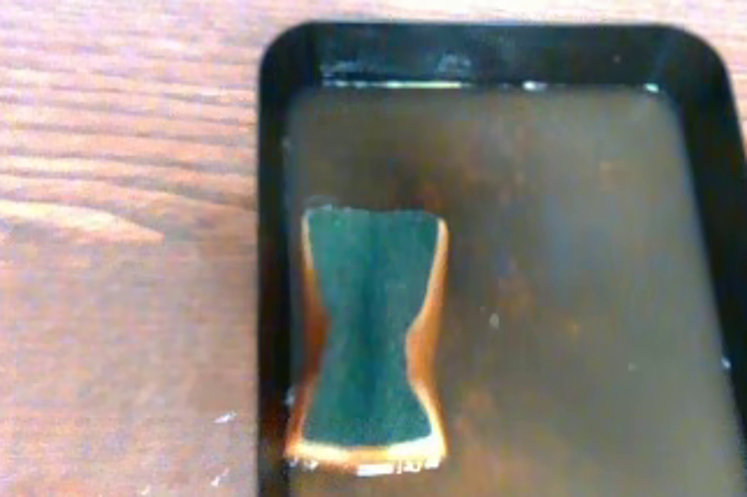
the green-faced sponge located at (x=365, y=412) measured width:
4.5 cm.
